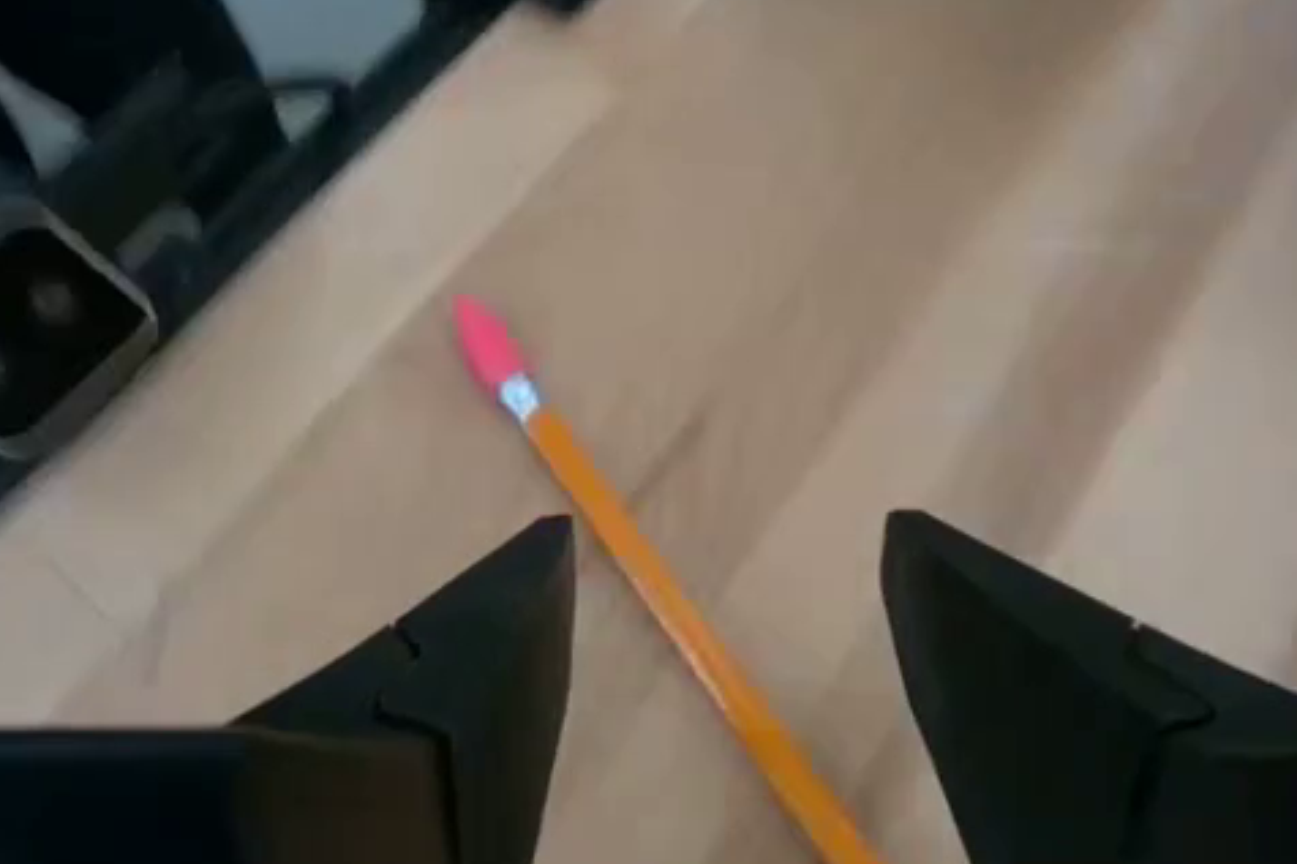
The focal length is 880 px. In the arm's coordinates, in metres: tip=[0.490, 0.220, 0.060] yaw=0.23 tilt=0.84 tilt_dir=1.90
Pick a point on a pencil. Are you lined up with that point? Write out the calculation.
Pencil: pixel (652, 571)
Where the gripper would land if lowered straight down: (732, 644)
Gap right in the image ≈ -0.014 m
Gap up in the image ≈ 0.014 m
Image right, in the arm's axes = (cos(yaw), sin(yaw)) = (cos(0.23), sin(0.23)) = (0.974, 0.228)
Image up, in the arm's axes = (-sin(yaw), cos(yaw)) = (-0.228, 0.974)
Move = gap right * image right + gap up * image up = -0.014 * (0.974, 0.228) + 0.014 * (-0.228, 0.974) = (-0.017, 0.010) m
New position = tip + move = (0.490, 0.220) + (-0.017, 0.010) = (0.473, 0.230) m
Length of the move = sqrt((-0.017)^2 + 0.010^2) = 0.01972 m
Lined up (within 0.02 m)? 0.01972 < 0.02, so yes
